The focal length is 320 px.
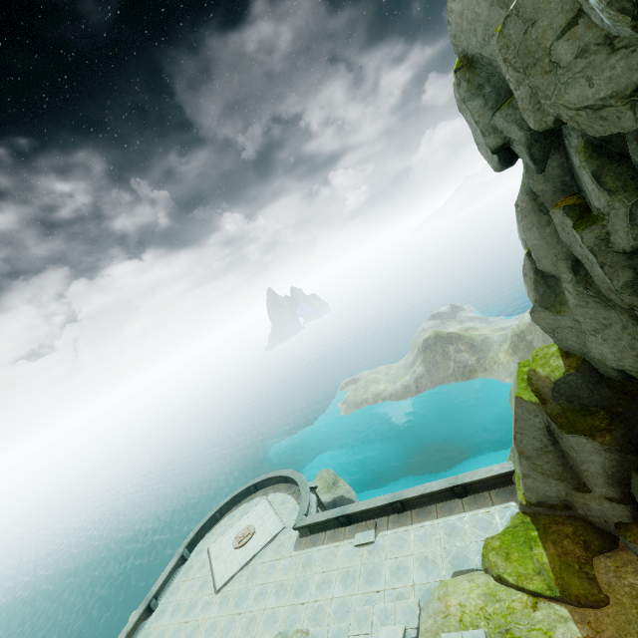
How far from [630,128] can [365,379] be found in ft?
210

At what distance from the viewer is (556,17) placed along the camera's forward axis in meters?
4.74

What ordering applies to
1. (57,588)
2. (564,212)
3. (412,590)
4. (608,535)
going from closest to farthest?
(564,212) → (608,535) → (412,590) → (57,588)

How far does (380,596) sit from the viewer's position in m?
15.1

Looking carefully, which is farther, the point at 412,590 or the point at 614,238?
the point at 412,590

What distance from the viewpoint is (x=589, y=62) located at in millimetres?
4781

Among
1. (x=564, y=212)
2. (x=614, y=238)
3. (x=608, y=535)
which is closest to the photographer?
(x=614, y=238)

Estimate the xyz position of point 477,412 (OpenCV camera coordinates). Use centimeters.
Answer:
(2165, 1277, 4372)

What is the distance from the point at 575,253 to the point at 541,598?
12.1 metres

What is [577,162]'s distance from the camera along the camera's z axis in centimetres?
736

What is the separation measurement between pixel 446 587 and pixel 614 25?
17830 mm

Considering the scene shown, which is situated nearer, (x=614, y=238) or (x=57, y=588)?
(x=614, y=238)

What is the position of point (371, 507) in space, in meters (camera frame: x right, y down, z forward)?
(3.17, 11.43, 19.30)

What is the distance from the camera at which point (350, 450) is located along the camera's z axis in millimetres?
50594

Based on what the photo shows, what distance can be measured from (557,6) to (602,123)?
190 centimetres

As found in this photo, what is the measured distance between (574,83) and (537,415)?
1209 centimetres

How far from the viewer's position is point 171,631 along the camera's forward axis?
65.5ft

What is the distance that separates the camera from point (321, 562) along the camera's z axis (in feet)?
61.3

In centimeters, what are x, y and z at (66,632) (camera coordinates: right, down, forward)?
(-4310, 5347, 5441)

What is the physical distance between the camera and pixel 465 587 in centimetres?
1306

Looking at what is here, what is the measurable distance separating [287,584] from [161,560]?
5830cm

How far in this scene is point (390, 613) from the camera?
14086mm

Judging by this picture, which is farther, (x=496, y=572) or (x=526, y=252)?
(x=496, y=572)
